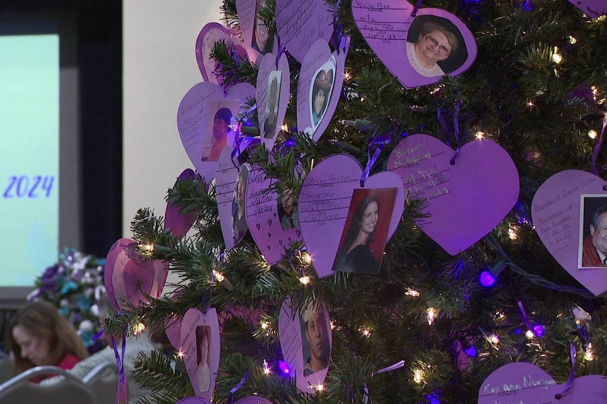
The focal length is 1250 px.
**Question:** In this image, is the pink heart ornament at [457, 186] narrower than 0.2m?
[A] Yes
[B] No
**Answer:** A

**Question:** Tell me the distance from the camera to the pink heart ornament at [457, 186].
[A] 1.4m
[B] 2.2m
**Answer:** A

